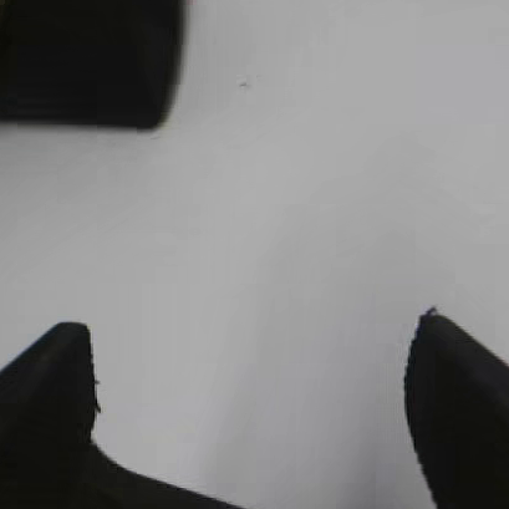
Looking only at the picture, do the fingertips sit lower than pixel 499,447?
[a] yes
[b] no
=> [b] no
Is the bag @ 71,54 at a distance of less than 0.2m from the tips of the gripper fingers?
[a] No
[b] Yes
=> [a] No
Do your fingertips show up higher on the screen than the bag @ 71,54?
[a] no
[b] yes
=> [a] no
